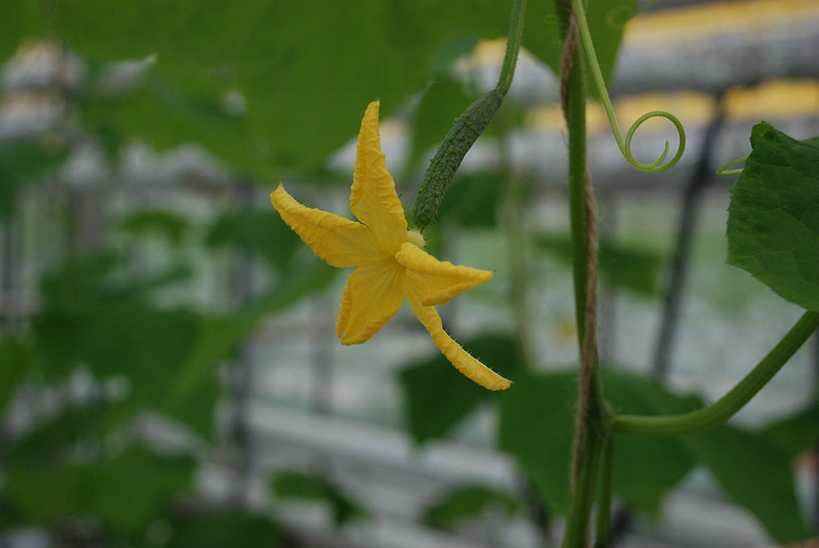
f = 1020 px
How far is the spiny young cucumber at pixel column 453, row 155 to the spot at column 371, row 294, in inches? 1.3 in
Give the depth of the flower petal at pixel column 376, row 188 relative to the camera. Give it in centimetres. 20.4 cm
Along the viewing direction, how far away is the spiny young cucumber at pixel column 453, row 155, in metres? 0.217 m
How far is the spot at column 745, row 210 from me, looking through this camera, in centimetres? 23.5 cm
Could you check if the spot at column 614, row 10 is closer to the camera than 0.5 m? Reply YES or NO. YES
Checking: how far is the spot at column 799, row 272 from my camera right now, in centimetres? 23.6 cm
